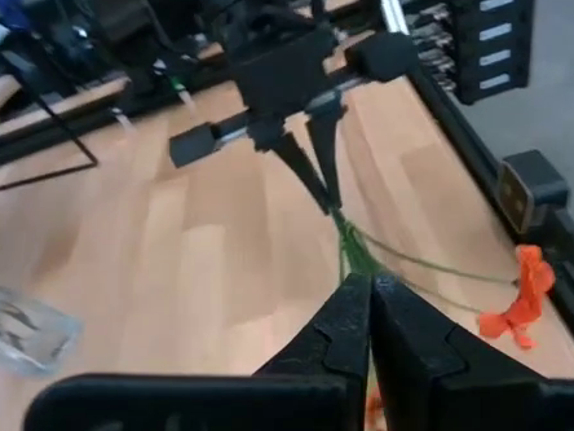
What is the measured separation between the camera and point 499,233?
0.318m

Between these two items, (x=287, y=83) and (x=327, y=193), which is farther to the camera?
(x=327, y=193)

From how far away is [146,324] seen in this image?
381mm

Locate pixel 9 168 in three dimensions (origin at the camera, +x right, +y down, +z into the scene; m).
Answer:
(-0.452, -0.076, 0.715)

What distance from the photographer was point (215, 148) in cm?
29.8

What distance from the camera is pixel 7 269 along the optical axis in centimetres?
51.7

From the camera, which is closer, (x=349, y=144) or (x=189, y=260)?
(x=189, y=260)

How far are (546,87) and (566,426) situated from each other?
1.966 metres

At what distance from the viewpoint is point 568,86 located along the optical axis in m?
1.582

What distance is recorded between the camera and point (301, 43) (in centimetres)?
24.6

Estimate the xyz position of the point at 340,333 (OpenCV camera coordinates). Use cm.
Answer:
(0.9, 2.0, 7.1)

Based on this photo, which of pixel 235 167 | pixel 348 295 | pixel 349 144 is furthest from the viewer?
pixel 235 167

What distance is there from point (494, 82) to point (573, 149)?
0.923 m

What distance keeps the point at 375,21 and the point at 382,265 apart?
0.434m

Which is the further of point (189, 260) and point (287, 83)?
point (189, 260)

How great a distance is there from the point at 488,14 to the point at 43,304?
68.1cm

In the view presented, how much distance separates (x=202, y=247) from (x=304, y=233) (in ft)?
0.351

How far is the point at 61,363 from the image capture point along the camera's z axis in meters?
0.385

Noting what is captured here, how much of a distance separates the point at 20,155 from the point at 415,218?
26.78 inches

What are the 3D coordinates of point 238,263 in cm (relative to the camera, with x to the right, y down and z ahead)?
(-4.4, 4.5, 39.3)

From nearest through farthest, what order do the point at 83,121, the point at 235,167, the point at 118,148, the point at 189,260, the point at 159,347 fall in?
the point at 159,347 → the point at 189,260 → the point at 235,167 → the point at 118,148 → the point at 83,121

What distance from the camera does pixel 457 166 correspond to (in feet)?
1.254

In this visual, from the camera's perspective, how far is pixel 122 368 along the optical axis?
35.8 centimetres
